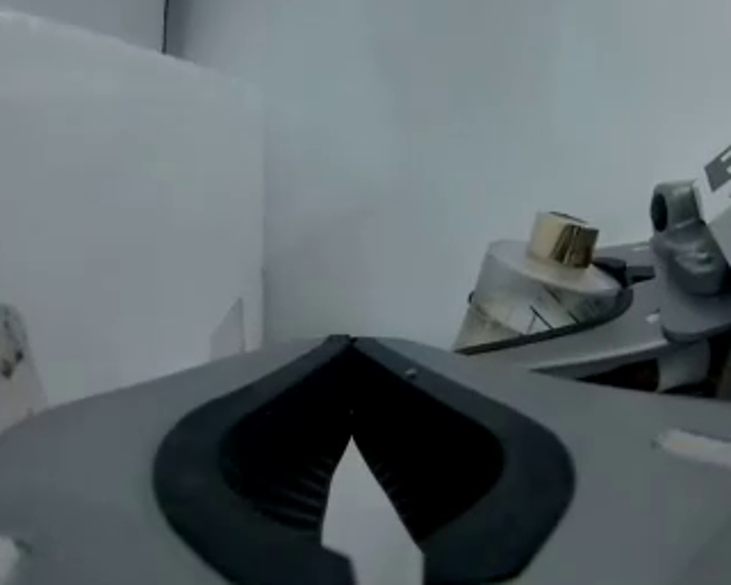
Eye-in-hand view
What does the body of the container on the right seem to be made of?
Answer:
Clear plastic or glass.
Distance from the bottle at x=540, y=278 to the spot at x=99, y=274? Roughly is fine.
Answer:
16 cm
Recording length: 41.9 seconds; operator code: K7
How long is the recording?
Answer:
41.9 seconds.
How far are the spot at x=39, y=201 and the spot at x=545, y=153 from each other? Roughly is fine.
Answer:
33 cm
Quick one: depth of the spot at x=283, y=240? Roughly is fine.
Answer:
29 cm
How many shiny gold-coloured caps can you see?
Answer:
I can see one gold-coloured cap.
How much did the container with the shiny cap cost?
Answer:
I can't tell from the photo what that container cost.
